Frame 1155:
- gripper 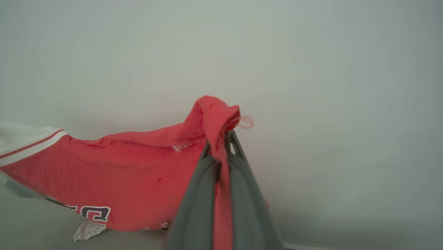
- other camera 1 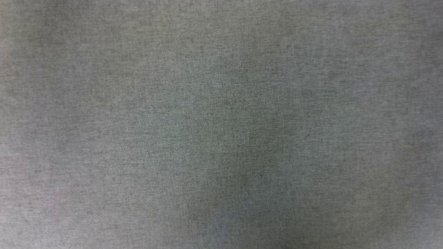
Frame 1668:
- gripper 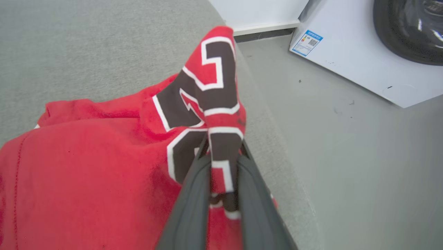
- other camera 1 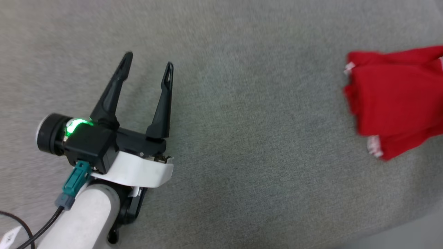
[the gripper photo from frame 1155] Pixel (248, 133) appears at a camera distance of 27.2cm.
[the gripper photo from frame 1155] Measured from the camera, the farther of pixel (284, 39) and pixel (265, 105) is pixel (265, 105).
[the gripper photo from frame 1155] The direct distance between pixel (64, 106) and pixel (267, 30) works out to 39.4cm.
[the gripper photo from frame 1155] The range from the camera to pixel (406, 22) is 15.5cm.
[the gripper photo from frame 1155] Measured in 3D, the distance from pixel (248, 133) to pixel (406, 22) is 21.6cm.
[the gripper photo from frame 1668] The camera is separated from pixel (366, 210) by 61.2cm.
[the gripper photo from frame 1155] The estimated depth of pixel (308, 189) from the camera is 32.4cm.
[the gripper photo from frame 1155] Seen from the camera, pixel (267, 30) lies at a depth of 18.6cm.
